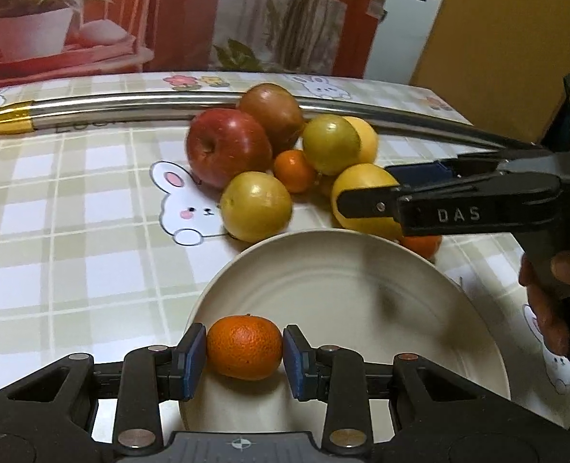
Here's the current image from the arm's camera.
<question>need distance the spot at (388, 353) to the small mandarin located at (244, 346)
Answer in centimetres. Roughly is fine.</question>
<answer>approx. 11 cm</answer>
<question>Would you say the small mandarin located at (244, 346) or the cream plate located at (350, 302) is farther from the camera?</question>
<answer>the cream plate</answer>
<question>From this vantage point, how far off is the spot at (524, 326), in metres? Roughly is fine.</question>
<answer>approx. 0.26 m</answer>
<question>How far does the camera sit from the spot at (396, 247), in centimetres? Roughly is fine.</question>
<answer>approx. 23 cm</answer>
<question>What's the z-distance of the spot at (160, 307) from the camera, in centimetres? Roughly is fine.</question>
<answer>approx. 19 cm</answer>
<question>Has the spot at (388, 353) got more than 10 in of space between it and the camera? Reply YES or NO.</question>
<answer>NO</answer>
